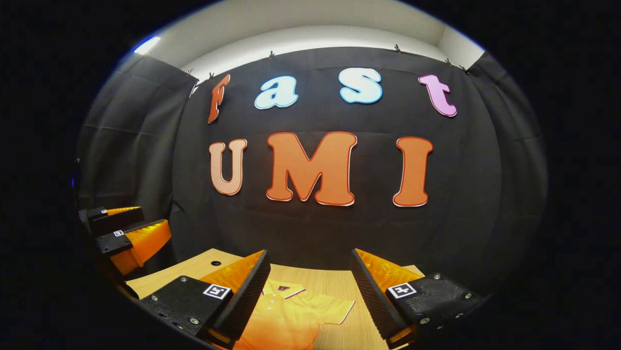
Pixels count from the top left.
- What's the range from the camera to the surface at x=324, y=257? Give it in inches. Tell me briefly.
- Estimated at 23.9 inches.
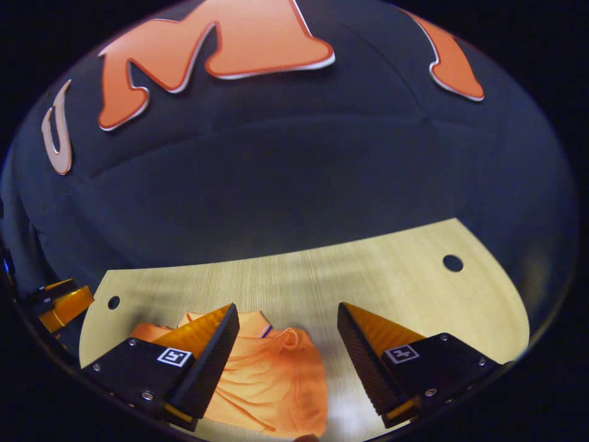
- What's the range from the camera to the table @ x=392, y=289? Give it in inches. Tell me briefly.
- Estimated at 12.4 inches.
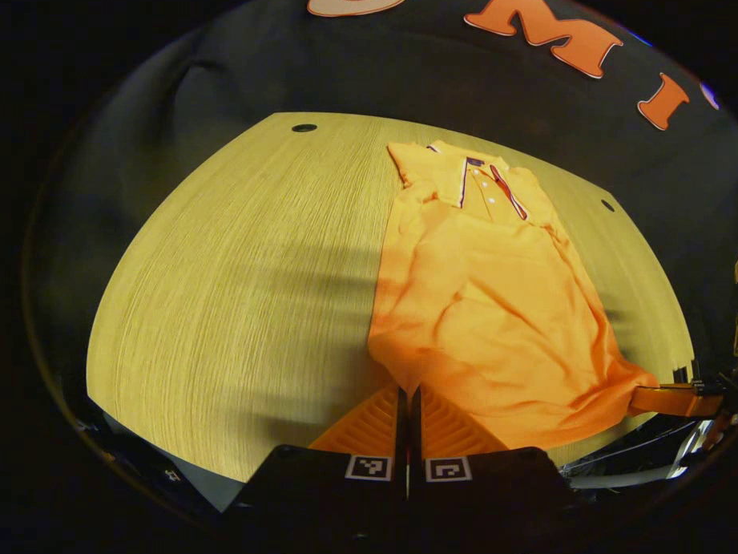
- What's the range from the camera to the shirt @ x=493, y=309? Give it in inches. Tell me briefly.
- Estimated at 8.9 inches.
